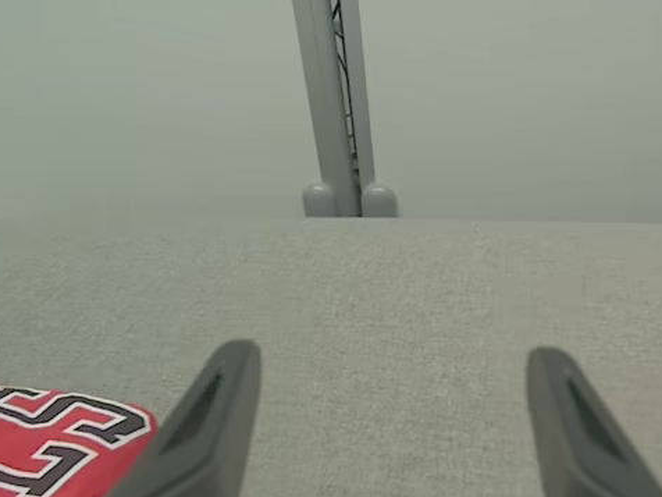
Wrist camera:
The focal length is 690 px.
Please estimate how far point [438, 320] lies from point [89, 287]. Report lengths in mm.
219 millimetres

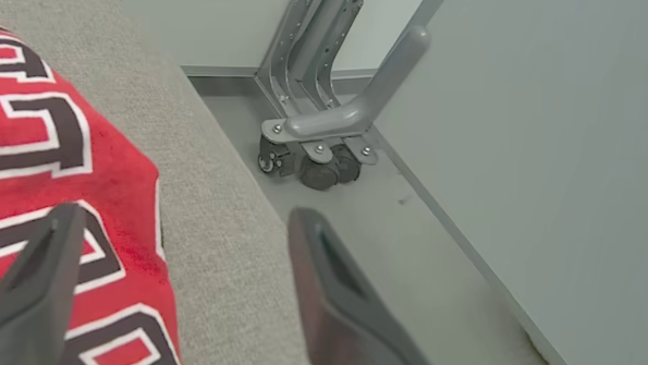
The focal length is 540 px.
Please estimate how far point [151, 281] lies from point [320, 75]. Report lengths in mm.
826 millimetres

